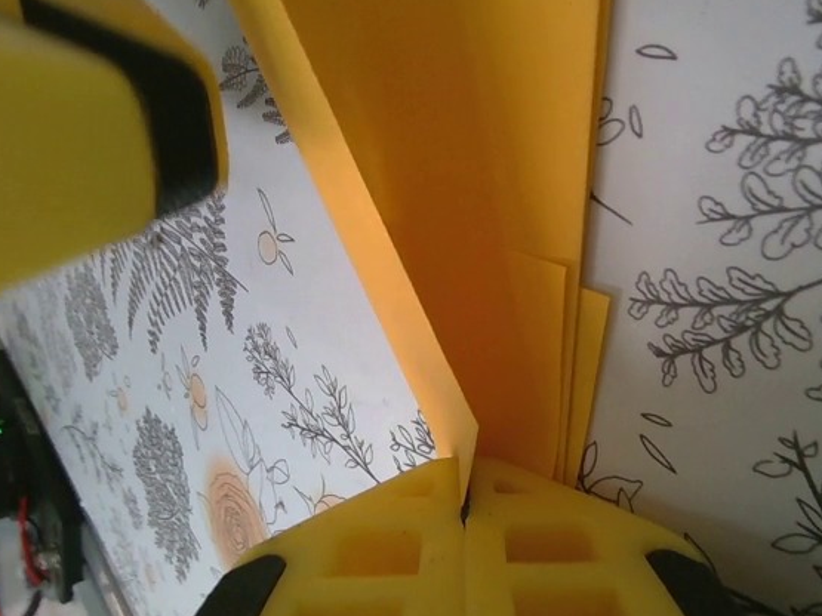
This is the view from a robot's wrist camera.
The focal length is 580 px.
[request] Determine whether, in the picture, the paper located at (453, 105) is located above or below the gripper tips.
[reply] Above.
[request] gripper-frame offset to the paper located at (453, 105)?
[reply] 0.2 centimeters to the left, 5.7 centimeters up and 1.9 centimeters forward.
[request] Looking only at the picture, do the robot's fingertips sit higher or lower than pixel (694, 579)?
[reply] Higher.
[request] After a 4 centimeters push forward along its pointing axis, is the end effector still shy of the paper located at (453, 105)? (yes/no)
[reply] No.
